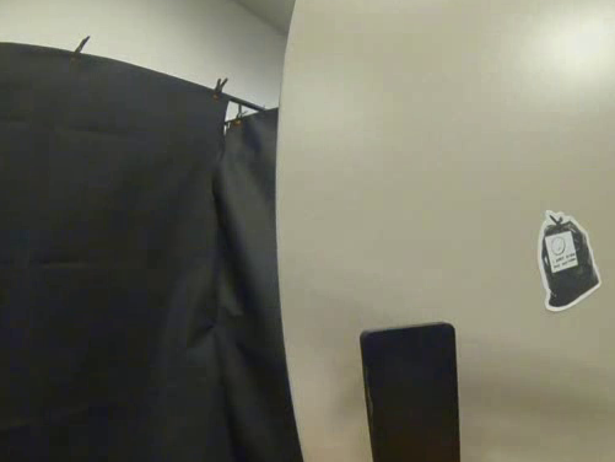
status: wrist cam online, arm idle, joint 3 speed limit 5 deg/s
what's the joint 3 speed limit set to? The joint 3 speed limit is 5 deg/s.
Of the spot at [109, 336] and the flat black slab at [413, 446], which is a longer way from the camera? The spot at [109, 336]
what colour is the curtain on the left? Black.
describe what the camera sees A large beige panel with a black bag-shaped sticker on it, a flat dark rounded object at the bottom, and a black curtain clipped to a rail on the left.
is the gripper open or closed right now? I can't tell from this view, since no pair of fingers or jaws is clearly visible.
